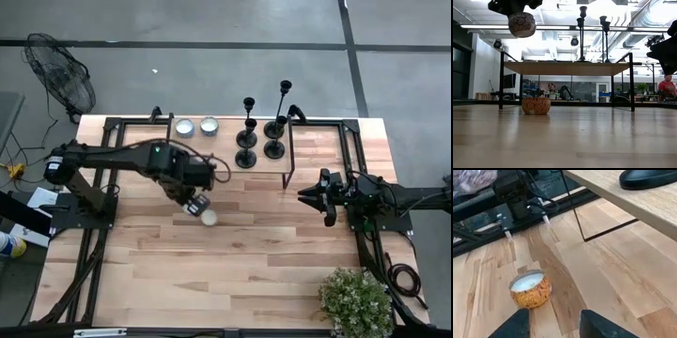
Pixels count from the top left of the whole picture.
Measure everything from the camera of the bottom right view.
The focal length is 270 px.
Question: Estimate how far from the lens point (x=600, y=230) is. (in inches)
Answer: In this image, the depth of point (x=600, y=230) is roughly 22.6 in.

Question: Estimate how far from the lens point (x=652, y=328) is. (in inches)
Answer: In this image, the depth of point (x=652, y=328) is roughly 11.9 in.

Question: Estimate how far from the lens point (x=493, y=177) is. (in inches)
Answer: In this image, the depth of point (x=493, y=177) is roughly 14.5 in.

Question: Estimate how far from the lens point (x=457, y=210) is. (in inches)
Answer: In this image, the depth of point (x=457, y=210) is roughly 42.3 in.

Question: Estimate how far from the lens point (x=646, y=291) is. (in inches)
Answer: In this image, the depth of point (x=646, y=291) is roughly 14.2 in.

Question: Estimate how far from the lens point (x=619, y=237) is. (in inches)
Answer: In this image, the depth of point (x=619, y=237) is roughly 20.5 in.

